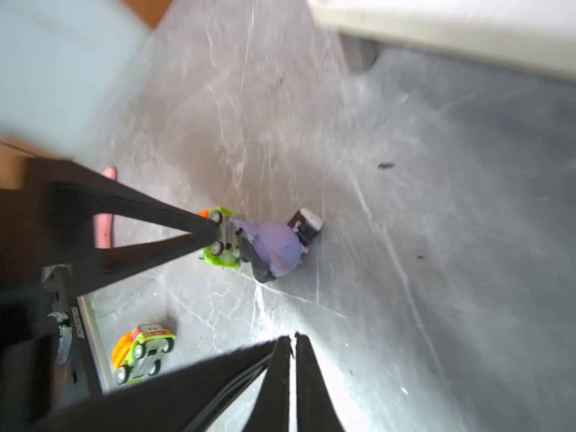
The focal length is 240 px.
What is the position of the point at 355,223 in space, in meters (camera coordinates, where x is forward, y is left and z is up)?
(0.170, -0.047, -0.005)

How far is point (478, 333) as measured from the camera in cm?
12.6

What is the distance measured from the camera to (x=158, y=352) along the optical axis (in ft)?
0.71

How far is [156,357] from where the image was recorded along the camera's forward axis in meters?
0.22

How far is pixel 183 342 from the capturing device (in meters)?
0.22

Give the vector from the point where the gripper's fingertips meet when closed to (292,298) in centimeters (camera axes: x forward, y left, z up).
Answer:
(8.3, -0.3, -0.9)

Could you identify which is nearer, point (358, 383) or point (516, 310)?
point (516, 310)

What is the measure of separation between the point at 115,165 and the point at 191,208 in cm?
18.9

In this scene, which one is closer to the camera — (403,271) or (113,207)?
(113,207)

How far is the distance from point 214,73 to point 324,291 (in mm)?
271

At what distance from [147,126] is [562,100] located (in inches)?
16.10

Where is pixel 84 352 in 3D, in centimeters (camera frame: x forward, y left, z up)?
(26.9, 21.9, -13.8)

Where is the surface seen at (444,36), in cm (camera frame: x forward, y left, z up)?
(11.2, -7.5, 8.0)

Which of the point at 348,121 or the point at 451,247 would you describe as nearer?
the point at 451,247

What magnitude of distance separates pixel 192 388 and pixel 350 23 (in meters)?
0.18

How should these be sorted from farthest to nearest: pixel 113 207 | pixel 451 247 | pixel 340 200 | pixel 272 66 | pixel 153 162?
pixel 153 162, pixel 272 66, pixel 340 200, pixel 451 247, pixel 113 207

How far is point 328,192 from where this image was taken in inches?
7.27

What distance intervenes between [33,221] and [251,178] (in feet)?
0.51

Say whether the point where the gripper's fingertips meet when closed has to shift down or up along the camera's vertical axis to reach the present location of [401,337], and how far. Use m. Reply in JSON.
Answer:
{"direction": "down", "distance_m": 0.018}

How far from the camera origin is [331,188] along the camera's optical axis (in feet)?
0.61

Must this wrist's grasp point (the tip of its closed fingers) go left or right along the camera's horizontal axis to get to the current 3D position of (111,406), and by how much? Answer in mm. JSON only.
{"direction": "left", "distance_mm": 41}

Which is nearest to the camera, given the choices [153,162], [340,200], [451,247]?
[451,247]

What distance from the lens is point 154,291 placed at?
0.818ft

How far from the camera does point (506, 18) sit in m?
0.09

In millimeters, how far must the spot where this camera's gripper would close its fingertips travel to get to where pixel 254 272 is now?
66

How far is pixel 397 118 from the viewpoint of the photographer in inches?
6.80
